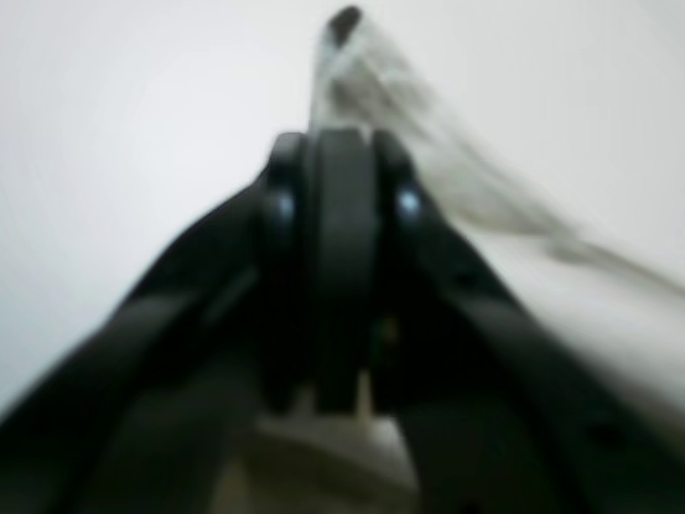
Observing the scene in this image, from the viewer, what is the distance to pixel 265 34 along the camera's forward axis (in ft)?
0.694

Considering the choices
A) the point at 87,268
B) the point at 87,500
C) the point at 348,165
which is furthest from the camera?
the point at 87,268

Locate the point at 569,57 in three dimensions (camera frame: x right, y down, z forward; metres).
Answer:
(0.081, -0.072, 0.240)

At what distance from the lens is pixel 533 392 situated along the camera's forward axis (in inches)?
2.76

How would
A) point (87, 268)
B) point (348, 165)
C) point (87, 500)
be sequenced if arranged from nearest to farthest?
point (87, 500) → point (348, 165) → point (87, 268)

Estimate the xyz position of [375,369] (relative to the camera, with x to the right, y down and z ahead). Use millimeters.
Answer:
(5, 17, 107)

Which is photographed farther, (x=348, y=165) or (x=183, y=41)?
(x=183, y=41)

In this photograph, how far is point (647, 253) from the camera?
225 mm

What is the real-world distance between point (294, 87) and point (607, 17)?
12.7cm

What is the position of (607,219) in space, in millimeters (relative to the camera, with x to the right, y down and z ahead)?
(87, -13, 224)

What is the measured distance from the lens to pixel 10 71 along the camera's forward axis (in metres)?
0.187

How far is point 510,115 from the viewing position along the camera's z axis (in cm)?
22.7

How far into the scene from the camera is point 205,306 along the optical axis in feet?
0.270

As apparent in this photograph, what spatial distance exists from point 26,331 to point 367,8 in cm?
14.7

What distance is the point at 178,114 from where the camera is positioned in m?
0.197

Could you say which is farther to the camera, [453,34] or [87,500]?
[453,34]

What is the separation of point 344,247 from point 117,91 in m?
0.124

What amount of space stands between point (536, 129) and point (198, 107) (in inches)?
4.43

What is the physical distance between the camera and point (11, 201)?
17.8cm

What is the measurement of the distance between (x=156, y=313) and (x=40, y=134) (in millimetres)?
130

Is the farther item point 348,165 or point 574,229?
point 574,229

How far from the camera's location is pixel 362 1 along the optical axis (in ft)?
0.736

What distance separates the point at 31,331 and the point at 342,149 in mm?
107
